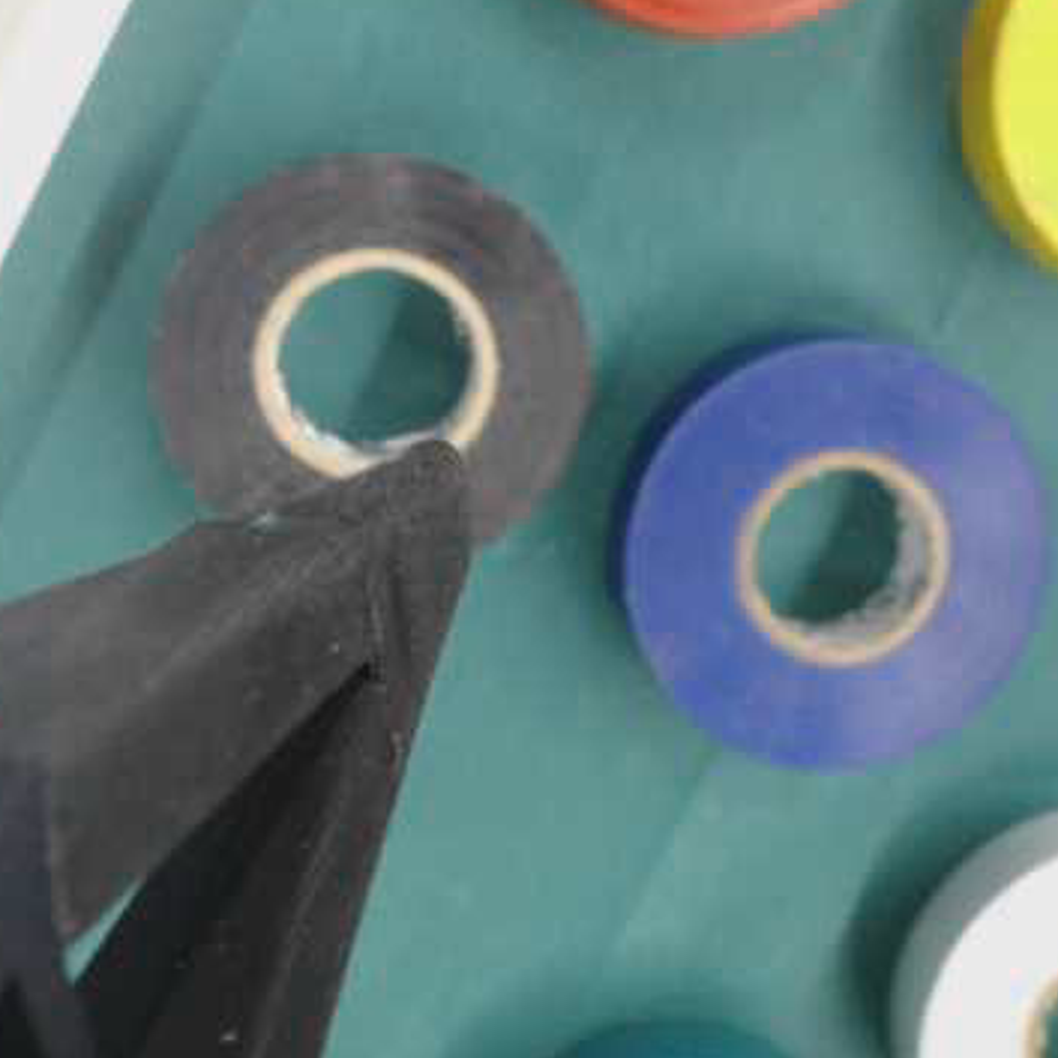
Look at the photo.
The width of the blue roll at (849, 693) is 8 centimeters.
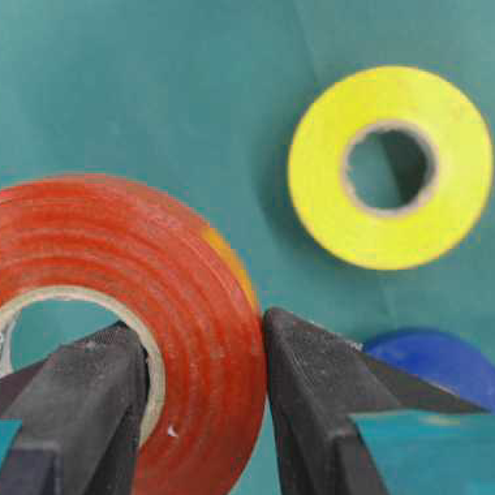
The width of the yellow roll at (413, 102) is 8 centimeters.
